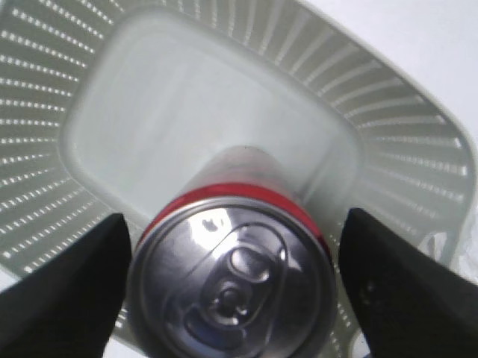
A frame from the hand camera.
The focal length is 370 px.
Q1. Sideways, where's the can compared to the fingertips?
A1. About 0.2 centimetres left, I think.

